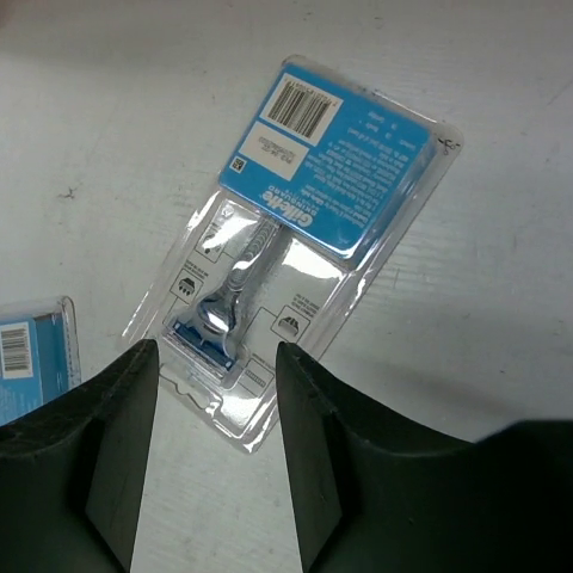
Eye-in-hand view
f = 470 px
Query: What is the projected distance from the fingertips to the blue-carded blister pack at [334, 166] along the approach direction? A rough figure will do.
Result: Around 10 cm forward.
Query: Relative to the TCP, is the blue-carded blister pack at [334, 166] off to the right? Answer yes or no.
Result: Yes.
